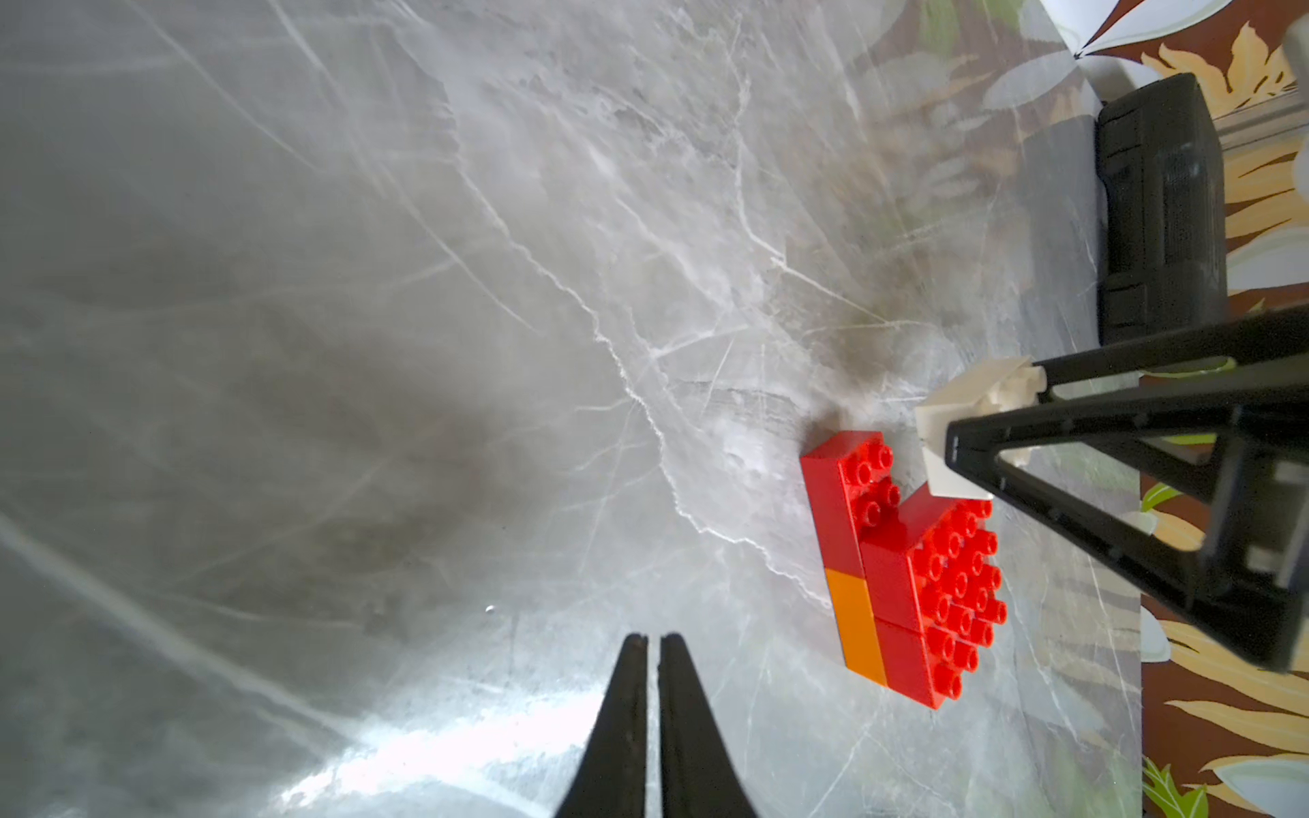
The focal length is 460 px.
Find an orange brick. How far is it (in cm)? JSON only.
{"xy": [852, 609], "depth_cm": 19.5}
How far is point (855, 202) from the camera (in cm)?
22.3
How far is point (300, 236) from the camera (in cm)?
10.2
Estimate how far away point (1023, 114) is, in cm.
35.1
